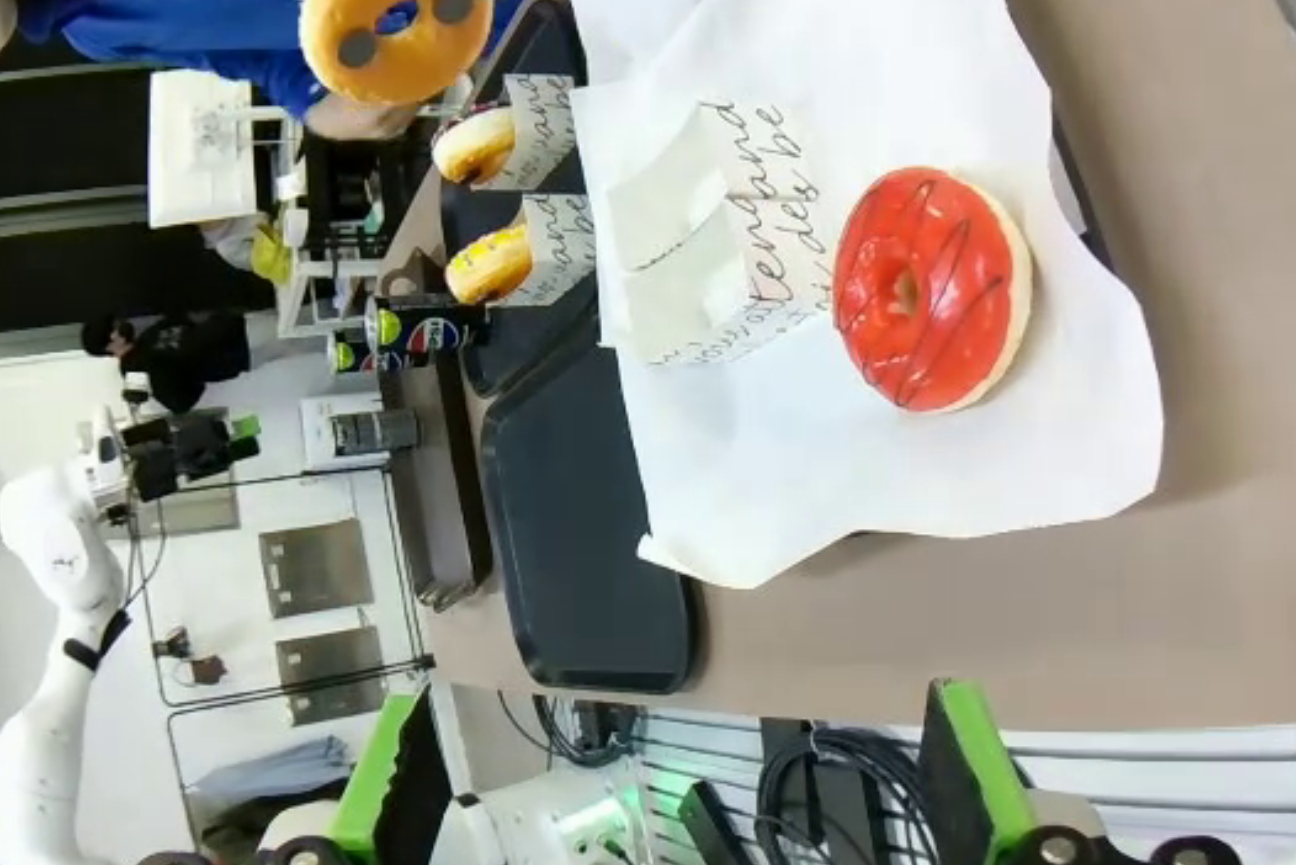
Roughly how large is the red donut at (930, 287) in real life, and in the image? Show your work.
Real span ≈ 9.3 cm
Edge pixels: (932, 168), (932, 412)
Span in the image = 412 - 168 = 244 px
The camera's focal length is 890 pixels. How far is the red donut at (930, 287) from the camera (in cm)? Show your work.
Distance from the camera = focal length * real span / span in the image = 890 * 9.3 / 244 = 33.9 cm
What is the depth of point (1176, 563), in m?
0.280
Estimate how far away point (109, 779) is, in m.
3.522
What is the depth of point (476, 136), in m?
0.608
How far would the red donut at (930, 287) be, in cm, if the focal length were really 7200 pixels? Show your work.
Distance from the camera = focal length * real span / span in the image = 7200 * 9.3 / 244 = 274.4 cm
